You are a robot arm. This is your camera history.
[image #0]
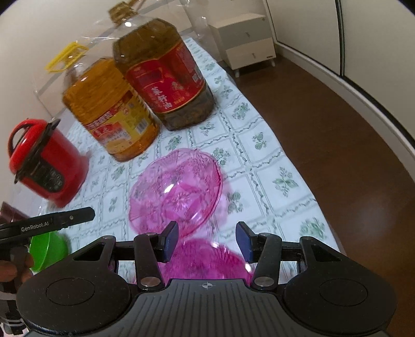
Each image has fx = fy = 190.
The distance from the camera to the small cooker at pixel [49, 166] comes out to 41 centimetres.
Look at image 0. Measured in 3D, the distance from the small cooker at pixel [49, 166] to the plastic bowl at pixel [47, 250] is 24 centimetres.
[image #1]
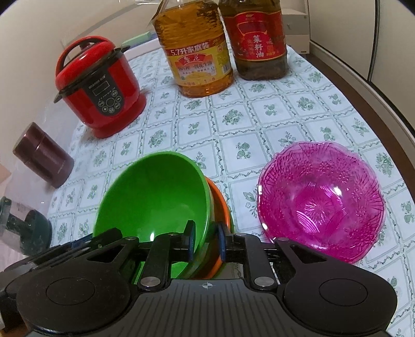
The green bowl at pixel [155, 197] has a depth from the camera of 20 centimetres.
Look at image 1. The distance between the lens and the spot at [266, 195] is 24 centimetres.
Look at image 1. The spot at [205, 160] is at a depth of 35 centimetres.
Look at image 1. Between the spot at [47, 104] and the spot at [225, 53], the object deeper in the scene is the spot at [47, 104].
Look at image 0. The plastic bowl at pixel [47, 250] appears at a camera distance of 31 centimetres.
